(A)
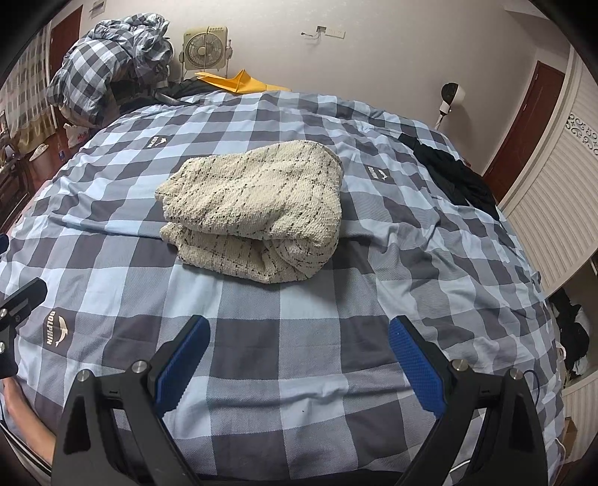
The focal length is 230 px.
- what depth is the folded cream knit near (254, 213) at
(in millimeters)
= 218
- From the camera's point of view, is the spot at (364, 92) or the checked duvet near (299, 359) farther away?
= spot at (364, 92)
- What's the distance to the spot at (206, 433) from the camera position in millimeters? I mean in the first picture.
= 157
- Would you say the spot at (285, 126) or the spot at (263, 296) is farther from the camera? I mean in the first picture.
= spot at (285, 126)
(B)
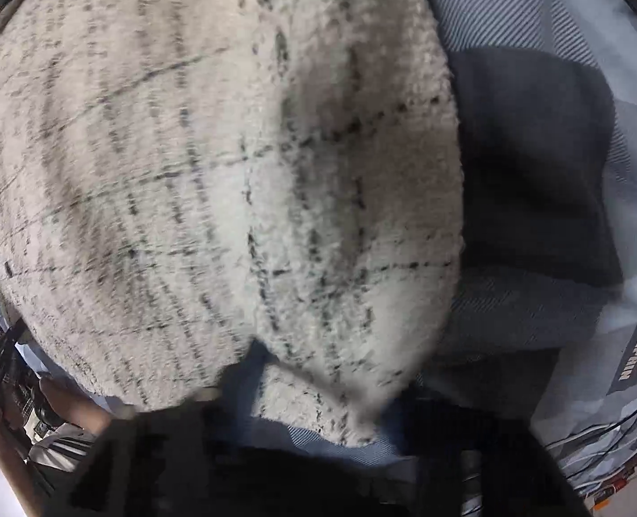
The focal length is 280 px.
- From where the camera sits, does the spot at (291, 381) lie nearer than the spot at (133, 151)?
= No
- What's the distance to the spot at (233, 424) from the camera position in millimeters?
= 68
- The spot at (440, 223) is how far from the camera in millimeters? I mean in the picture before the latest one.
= 430
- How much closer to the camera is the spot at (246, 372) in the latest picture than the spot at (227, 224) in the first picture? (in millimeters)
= 141
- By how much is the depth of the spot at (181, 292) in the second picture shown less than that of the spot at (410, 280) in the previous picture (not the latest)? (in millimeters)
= 237
